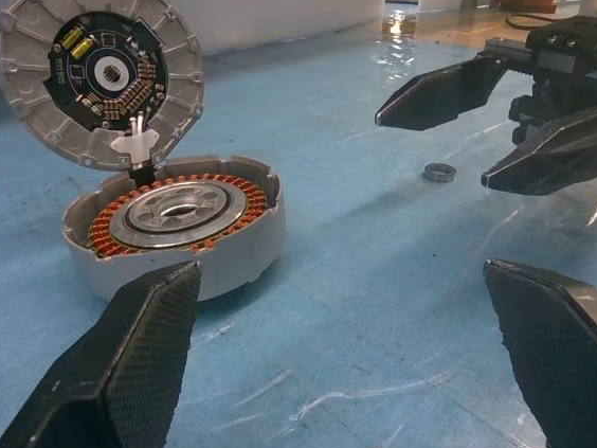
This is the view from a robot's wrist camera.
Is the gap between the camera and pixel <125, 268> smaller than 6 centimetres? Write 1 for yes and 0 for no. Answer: 0
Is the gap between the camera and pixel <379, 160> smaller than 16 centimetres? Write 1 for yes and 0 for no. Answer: 0
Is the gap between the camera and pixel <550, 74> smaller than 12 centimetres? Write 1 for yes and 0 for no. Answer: 0
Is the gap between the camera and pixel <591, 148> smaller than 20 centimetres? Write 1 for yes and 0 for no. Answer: 1
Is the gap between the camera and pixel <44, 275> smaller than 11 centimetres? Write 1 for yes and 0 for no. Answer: 0
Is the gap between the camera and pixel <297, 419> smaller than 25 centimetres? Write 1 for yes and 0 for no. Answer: 1
